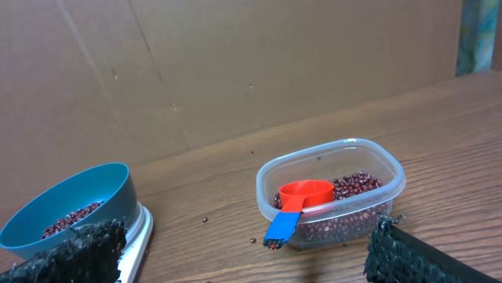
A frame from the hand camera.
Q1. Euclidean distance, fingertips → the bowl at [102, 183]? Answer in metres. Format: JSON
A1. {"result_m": 0.417}

